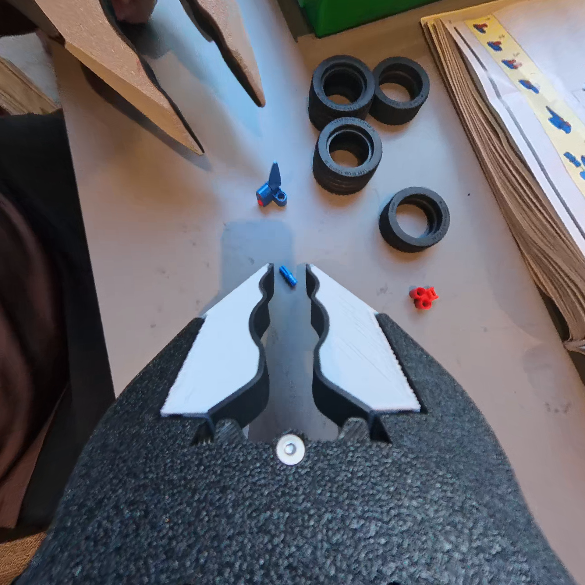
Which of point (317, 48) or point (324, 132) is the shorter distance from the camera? Between point (317, 48) and point (324, 132), the one that comes first in depth is point (324, 132).
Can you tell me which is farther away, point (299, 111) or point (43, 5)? Comparing point (43, 5) and point (299, 111), the more distant object is point (299, 111).
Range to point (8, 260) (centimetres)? The distance from the camera to point (8, 260) is 17.9 cm.
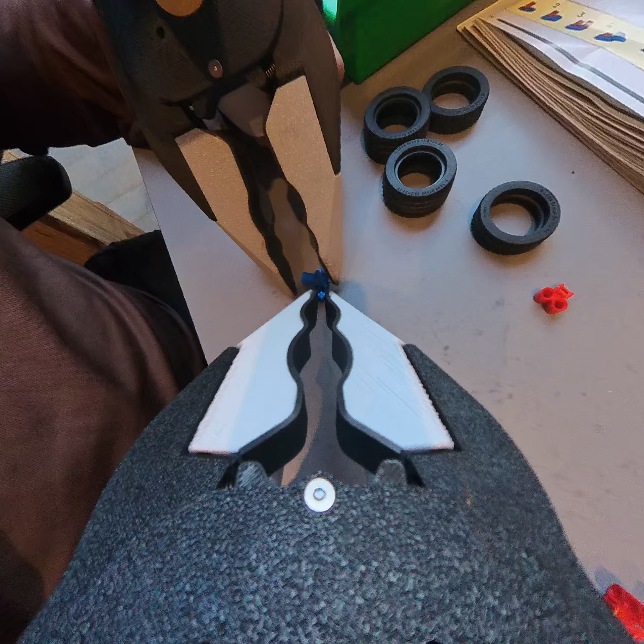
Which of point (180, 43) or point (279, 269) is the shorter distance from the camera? Between point (180, 43) and point (279, 269), the one that comes first in depth is point (180, 43).
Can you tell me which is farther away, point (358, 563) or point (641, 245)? Comparing point (641, 245) and point (358, 563), the more distant object is point (641, 245).
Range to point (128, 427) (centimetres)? The distance from the camera to point (128, 427) is 19.9 cm.
